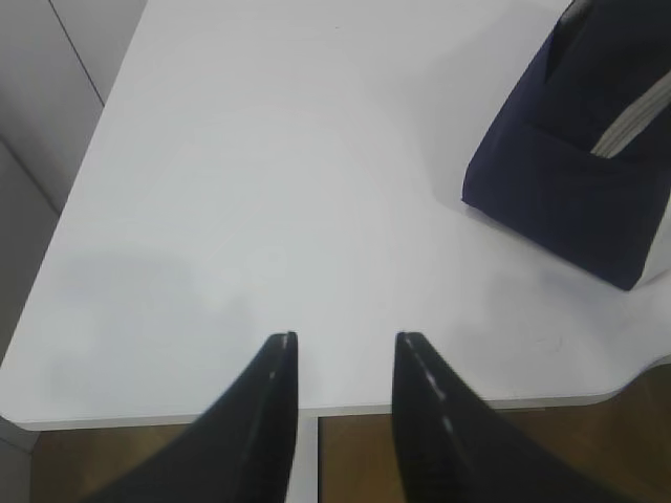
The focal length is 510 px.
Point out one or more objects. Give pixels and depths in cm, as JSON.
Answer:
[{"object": "bag", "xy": [587, 157], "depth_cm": 30.7}]

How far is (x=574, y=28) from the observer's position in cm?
27.2

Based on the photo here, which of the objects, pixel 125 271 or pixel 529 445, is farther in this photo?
pixel 125 271

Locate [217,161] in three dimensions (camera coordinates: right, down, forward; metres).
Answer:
(-0.106, -0.065, 0.465)

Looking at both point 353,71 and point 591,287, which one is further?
point 353,71

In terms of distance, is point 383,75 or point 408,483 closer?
point 408,483

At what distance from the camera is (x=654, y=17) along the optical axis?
238mm

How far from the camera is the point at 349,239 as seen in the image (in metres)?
0.403

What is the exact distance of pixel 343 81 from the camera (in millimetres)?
529

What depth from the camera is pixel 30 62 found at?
77.0 cm

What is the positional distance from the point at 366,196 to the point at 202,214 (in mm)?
136

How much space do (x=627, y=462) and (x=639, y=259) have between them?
2.916 feet

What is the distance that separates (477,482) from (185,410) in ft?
0.974

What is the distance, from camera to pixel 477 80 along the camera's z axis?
1.691ft

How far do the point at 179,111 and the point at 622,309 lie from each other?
420 mm

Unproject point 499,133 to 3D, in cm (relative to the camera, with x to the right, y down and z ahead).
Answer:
(10.8, -6.6, 34.0)

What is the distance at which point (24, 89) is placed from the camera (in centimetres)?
80.4

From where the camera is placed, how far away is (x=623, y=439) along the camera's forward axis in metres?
1.048
